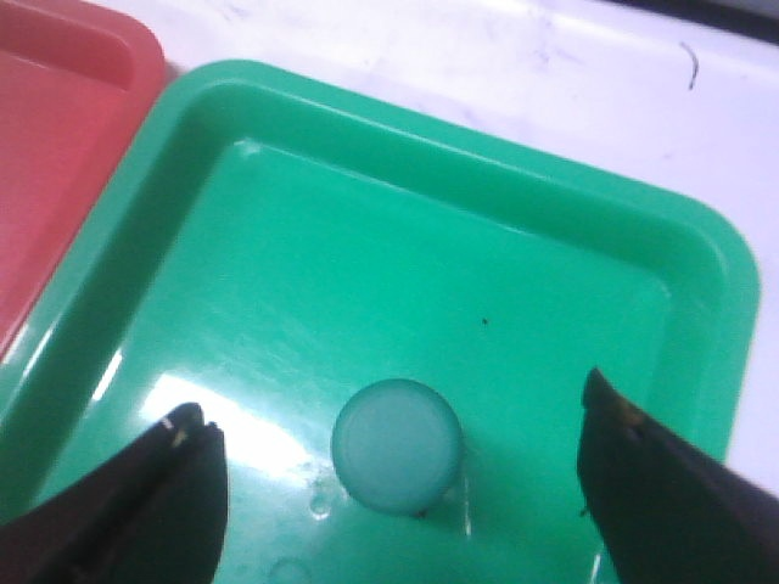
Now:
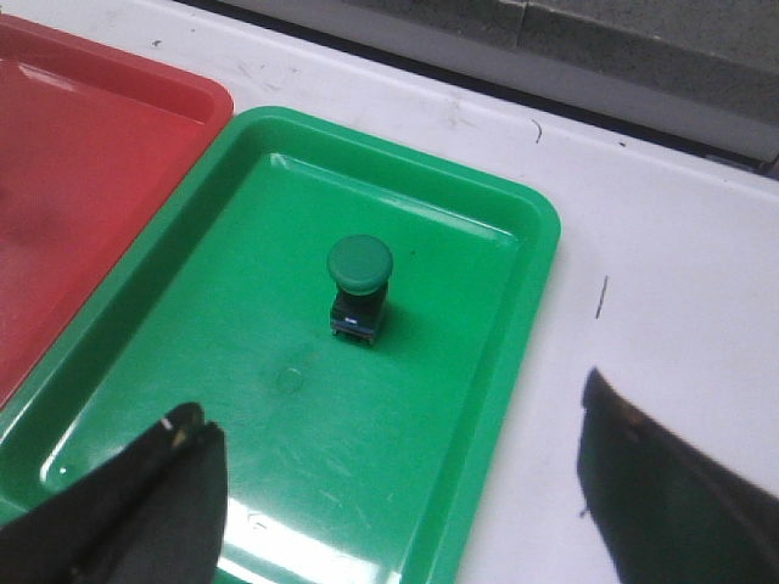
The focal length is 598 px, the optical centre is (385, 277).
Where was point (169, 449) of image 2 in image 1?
on the gripper
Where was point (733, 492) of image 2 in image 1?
on the gripper
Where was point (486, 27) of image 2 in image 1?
out of view
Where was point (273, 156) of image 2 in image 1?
[243, 146]
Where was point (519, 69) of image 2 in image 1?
out of view
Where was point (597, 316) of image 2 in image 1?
out of view
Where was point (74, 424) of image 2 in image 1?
out of view
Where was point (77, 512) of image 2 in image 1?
on the gripper
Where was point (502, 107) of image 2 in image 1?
[626, 22]
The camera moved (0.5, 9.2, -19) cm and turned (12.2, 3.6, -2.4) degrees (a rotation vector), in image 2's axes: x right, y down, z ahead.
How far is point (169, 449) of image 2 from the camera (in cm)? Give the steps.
In image 1: it moves with the camera, so can't triangulate
Depth by eye ≈ 9.2 cm
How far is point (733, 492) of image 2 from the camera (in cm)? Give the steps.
In image 1: it moves with the camera, so can't triangulate
Depth by eye ≈ 7.7 cm
